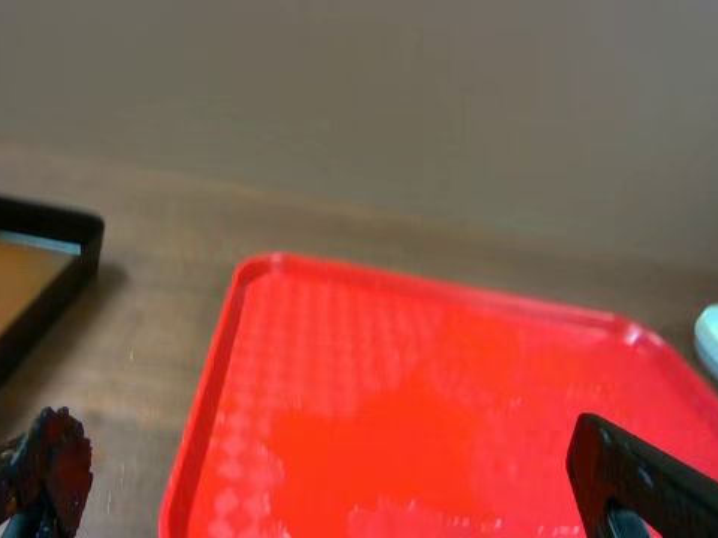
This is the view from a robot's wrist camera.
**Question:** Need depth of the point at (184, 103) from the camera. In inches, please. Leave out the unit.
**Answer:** 21.1

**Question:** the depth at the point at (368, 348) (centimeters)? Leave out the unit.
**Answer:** 37.9

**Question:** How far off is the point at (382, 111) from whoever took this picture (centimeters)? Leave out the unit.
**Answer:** 56.1

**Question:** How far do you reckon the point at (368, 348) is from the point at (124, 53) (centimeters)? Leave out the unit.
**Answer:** 41.2

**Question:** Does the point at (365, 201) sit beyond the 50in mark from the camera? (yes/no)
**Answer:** no

